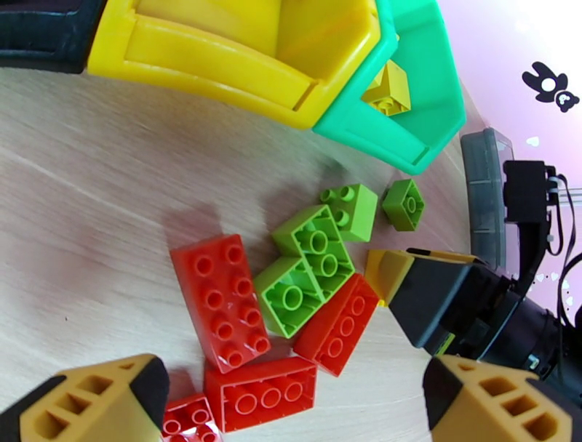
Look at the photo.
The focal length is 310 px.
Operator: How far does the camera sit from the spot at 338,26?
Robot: About 136 millimetres.
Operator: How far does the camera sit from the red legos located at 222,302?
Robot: About 131 millimetres.
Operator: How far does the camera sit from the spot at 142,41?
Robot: About 90 millimetres.
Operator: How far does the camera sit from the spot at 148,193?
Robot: About 134 millimetres.
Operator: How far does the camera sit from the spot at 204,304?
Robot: About 129 millimetres.
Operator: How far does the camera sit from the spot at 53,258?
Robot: About 102 millimetres.
